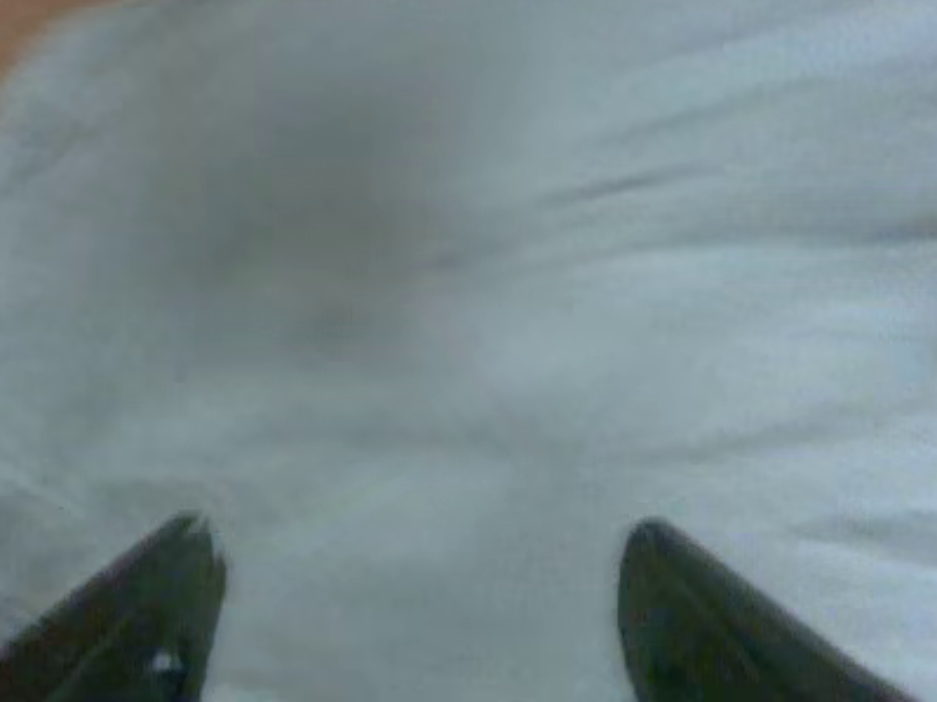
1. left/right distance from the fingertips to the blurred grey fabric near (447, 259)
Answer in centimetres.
right: 0.8 cm
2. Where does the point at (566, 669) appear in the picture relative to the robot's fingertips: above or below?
below
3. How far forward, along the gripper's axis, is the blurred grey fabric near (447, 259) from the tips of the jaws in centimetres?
12.8 cm
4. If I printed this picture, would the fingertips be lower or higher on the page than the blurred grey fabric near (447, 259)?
lower
